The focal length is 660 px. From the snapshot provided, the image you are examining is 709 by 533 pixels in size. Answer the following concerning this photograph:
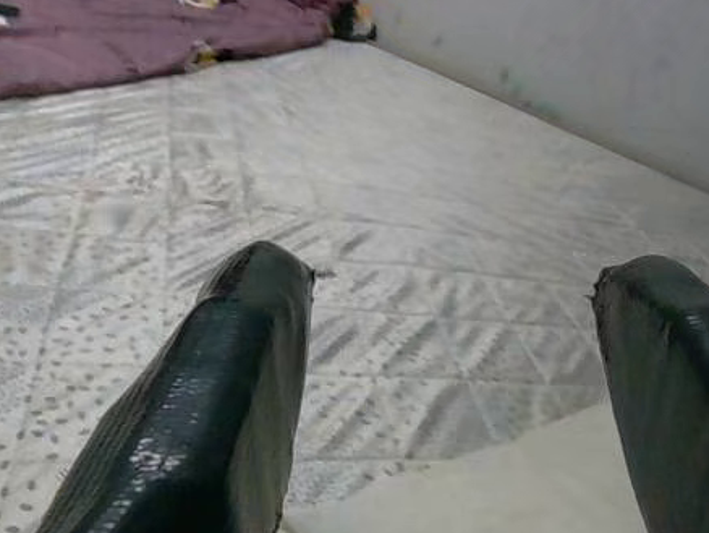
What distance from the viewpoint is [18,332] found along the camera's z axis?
581 mm

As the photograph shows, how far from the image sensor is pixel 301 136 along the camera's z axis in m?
1.05

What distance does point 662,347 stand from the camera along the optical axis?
76 mm

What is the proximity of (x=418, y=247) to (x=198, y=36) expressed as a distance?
682mm

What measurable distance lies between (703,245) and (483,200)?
40.0 centimetres

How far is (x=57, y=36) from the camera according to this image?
107.8 centimetres

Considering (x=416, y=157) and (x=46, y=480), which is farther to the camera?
(x=416, y=157)

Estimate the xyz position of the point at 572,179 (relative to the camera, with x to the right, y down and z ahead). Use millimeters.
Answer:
(401, -161, 1184)

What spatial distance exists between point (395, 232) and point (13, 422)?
0.50 metres

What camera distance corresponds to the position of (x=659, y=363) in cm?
7.7

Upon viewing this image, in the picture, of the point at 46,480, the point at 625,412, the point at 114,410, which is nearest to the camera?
the point at 114,410

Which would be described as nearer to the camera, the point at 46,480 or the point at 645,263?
the point at 645,263

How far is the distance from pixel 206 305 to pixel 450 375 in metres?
0.60

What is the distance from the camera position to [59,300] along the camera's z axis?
2.044 feet

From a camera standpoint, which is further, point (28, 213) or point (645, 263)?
point (28, 213)

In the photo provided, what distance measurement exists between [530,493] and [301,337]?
34.4 centimetres

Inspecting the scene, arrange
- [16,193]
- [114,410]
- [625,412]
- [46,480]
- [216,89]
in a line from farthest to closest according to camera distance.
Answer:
[216,89] > [16,193] > [46,480] > [625,412] > [114,410]

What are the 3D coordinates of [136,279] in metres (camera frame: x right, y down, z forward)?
(-0.215, 0.013, 0.672)

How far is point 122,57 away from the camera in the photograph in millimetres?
1091

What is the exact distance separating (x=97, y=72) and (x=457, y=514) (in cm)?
90.7

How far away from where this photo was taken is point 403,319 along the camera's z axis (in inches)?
28.04

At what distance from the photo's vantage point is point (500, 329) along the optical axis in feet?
2.43

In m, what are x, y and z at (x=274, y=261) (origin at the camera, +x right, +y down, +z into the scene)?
(-0.011, -0.001, 0.091)
